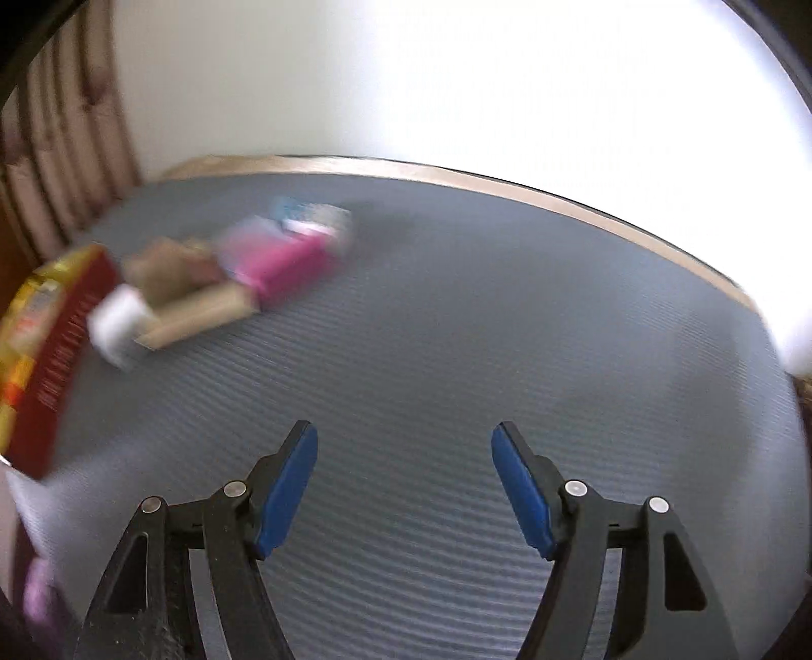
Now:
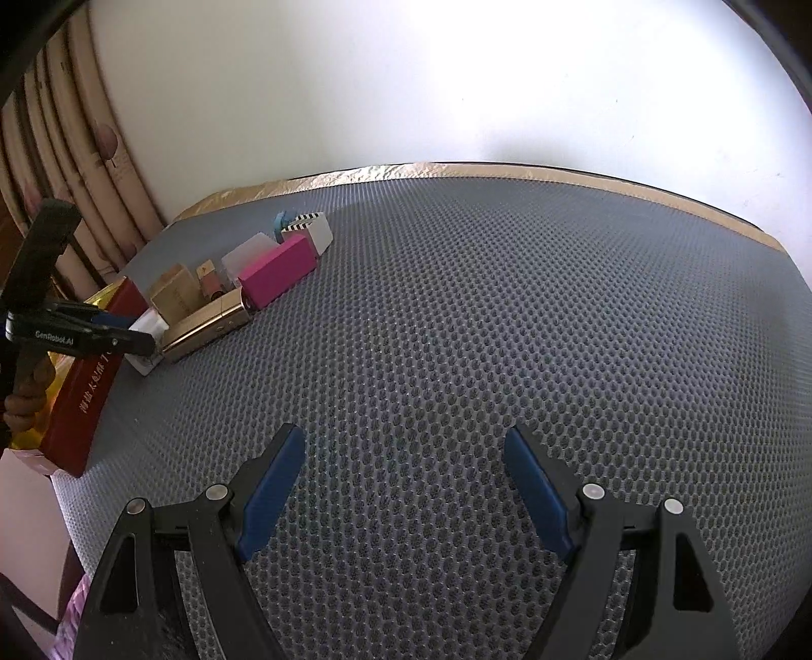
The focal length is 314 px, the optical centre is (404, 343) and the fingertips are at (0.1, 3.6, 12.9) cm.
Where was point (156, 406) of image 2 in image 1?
[133, 402]
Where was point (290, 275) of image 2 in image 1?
[296, 272]
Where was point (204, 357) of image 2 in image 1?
[190, 350]
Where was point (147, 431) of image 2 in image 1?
[124, 429]
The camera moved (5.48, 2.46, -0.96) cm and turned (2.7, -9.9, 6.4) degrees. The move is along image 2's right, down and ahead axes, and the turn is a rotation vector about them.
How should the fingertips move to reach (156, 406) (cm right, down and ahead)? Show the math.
In image 1: (133, 402)
Lens distortion: too large to triangulate
Depth by eye ≈ 18.3 cm
Right of the camera ≈ -19.3 cm
Down from the camera ≈ 4.9 cm
Offset = (right, down, depth) − fingertips = (-19.3, 4.9, 18.3) − (0.1, 3.6, 12.9) = (-19.4, 1.3, 5.4) cm
If I closed now, would that point be between the fingertips? no
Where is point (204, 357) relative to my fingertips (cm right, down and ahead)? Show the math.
In image 1: (190, 350)
Lens distortion: too large to triangulate
Depth by eye ≈ 20.4 cm
Right of the camera ≈ -15.3 cm
Down from the camera ≈ 1.1 cm
Offset = (right, down, depth) − fingertips = (-15.3, 1.1, 20.4) − (0.1, 3.6, 12.9) = (-15.4, -2.5, 7.5) cm
If I closed now, would that point be between the fingertips? no
